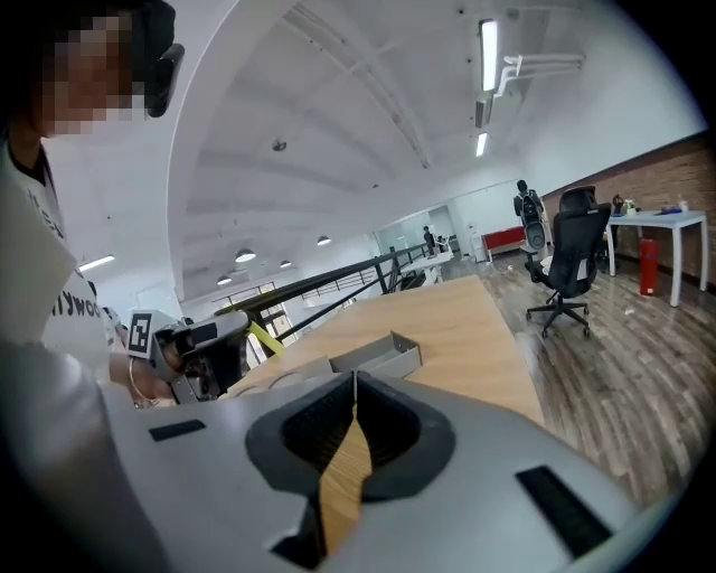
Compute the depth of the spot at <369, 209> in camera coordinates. 606 cm
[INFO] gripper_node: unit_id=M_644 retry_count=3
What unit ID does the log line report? The log line reports the unit ID M_644.
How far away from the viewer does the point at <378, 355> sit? 41 cm
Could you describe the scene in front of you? You are in a bright indoor space with a white ceiling, hanging lights and a wood-look floor. A light wooden table with an open grey container on it stretches out beyond your gripper, and a person stands close by on the left. Further back there is seating, a side table against a brick-patterned wall, and more people.
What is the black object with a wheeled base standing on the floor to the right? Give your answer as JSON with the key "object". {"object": "office chair"}
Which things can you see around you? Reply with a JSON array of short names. ["wooden table", "open grey tray", "office chair", "white table", "red cylinder", "black railing", "ceiling lights", "people", "gripper"]
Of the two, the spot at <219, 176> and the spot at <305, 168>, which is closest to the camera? The spot at <219, 176>
